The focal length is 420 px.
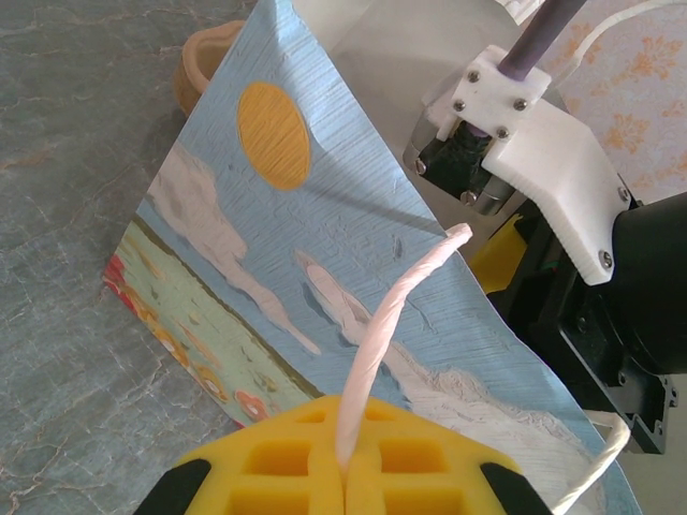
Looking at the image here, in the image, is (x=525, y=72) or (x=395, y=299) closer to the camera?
(x=395, y=299)

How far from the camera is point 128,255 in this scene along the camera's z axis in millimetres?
244

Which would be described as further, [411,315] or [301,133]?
[411,315]

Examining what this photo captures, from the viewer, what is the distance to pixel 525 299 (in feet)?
0.451

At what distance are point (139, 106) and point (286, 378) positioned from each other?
0.273 metres

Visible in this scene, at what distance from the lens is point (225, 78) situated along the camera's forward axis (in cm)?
11.5

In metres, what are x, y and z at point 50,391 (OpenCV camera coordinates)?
(-0.182, 0.084, 0.264)

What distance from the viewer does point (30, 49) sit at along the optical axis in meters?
0.318

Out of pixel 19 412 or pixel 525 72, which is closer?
pixel 525 72

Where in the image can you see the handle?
(392, 323)

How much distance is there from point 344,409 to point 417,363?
0.072m

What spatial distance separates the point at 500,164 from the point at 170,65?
360 mm

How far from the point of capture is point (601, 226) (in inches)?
5.32

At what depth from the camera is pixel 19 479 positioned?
0.802 ft

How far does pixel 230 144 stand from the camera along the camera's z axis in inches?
5.02

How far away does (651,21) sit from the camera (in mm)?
532

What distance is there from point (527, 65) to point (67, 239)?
1.001ft

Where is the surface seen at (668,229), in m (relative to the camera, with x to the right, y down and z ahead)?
(0.098, -0.009, 0.124)
